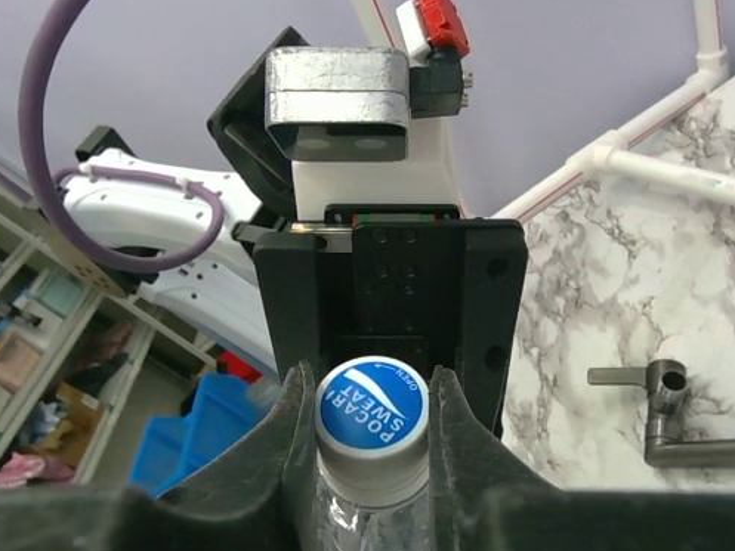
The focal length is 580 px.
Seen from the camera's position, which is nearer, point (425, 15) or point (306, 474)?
point (306, 474)

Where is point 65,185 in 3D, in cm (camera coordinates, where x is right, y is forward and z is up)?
(-21.8, 43.9, 6.5)

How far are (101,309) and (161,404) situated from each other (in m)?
0.512

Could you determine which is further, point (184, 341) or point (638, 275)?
point (184, 341)

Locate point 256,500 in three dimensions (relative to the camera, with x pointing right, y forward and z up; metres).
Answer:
(-0.013, 0.070, -0.027)

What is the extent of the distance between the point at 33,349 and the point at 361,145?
2429 mm

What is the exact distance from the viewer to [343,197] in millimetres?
212

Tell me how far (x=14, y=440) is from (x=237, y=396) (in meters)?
1.489

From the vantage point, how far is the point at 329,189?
210 millimetres

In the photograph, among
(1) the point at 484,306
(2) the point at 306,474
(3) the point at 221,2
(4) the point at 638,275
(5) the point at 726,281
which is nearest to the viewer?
(2) the point at 306,474

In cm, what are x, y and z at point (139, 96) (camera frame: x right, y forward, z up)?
(-26.1, 69.5, 20.5)

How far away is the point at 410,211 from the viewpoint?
0.212 metres

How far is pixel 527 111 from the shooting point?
2.378 feet

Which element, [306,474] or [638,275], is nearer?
[306,474]

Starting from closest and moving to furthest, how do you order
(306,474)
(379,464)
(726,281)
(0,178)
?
(306,474) → (379,464) → (726,281) → (0,178)

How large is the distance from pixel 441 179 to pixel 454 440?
0.130 m

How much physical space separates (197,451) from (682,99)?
2.553 feet

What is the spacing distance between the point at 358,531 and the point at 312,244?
94 mm

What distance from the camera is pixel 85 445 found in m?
2.193

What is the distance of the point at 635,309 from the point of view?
1.785 ft

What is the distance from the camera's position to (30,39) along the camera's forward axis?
660 millimetres

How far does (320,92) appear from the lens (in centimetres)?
16.7

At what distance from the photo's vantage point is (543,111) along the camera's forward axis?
2.377 ft
